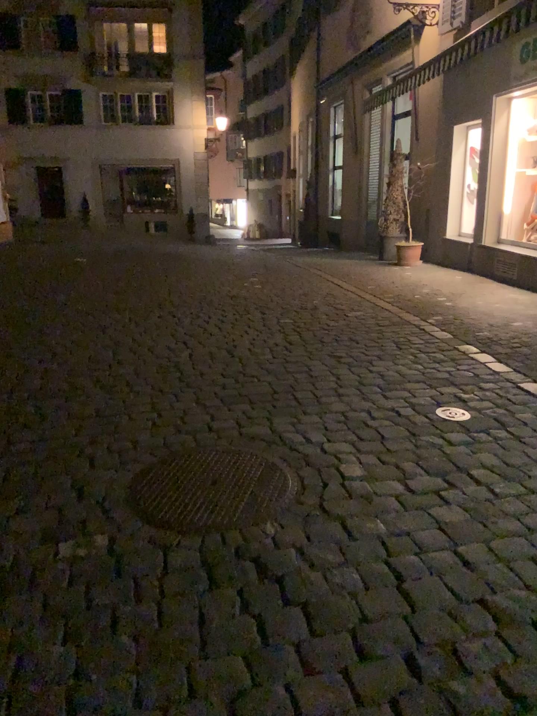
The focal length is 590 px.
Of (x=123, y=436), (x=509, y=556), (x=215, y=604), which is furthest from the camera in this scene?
(x=123, y=436)

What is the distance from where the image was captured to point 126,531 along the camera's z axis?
223 cm

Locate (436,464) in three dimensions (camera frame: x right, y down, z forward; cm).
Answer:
(80, 54, 281)

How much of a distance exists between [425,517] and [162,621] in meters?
1.10

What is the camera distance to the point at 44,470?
8.84 ft

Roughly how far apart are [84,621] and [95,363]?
8.76 ft

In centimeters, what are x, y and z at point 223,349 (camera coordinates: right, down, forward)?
(-34, 0, 468)

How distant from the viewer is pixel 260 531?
2.22m

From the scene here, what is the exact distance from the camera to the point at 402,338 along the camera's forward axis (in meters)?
4.96

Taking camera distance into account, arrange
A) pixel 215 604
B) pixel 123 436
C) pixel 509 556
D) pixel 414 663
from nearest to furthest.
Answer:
pixel 414 663 → pixel 215 604 → pixel 509 556 → pixel 123 436

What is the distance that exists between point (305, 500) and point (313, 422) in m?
0.85

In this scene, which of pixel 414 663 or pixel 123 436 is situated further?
pixel 123 436

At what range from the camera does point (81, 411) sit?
11.1ft

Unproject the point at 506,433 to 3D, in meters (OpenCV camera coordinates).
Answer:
(1.27, 0.44, 3.15)

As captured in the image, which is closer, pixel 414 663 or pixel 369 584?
pixel 414 663

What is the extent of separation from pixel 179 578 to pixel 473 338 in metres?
3.64

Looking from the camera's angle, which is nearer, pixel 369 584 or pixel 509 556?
pixel 369 584

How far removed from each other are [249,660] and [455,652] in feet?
1.95

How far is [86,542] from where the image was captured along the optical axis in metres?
2.15

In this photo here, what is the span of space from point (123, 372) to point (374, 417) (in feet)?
5.84

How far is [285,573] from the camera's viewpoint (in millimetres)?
1997

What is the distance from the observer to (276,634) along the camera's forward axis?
69.4 inches

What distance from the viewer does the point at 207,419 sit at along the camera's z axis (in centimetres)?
327
